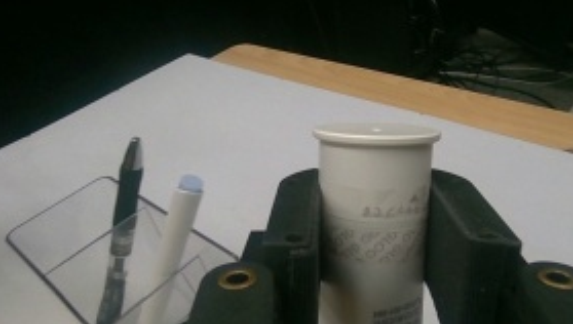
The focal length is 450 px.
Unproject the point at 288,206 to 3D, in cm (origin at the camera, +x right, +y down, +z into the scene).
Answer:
(0.1, 0.9, 8.8)

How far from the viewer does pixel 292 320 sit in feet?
0.24

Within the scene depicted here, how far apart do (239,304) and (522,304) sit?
42 mm

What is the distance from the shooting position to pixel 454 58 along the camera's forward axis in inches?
83.38

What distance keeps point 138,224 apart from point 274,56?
0.49 metres

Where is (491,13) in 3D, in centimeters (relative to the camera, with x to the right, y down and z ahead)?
(94.6, -68.6, 199.9)

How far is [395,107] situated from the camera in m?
0.48

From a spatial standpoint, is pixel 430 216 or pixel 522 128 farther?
pixel 522 128

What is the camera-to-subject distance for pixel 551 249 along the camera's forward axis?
29.1 centimetres

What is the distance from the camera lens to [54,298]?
34.4cm

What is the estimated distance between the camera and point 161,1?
1128mm

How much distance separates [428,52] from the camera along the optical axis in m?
1.99

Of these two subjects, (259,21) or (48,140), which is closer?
(48,140)

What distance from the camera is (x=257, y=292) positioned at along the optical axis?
6.6cm

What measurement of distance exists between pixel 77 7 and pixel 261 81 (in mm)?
592

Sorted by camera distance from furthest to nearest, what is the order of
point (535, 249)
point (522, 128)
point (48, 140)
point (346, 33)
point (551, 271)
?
1. point (346, 33)
2. point (48, 140)
3. point (522, 128)
4. point (535, 249)
5. point (551, 271)

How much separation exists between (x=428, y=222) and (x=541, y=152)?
0.34 meters

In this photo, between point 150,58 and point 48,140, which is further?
point 150,58

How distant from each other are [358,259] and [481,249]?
0.03 metres

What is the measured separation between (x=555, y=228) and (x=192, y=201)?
25.9 centimetres

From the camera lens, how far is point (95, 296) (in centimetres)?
26.3

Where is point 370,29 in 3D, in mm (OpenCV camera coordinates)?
(321, -499, 1681)

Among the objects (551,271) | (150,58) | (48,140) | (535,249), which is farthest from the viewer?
(150,58)
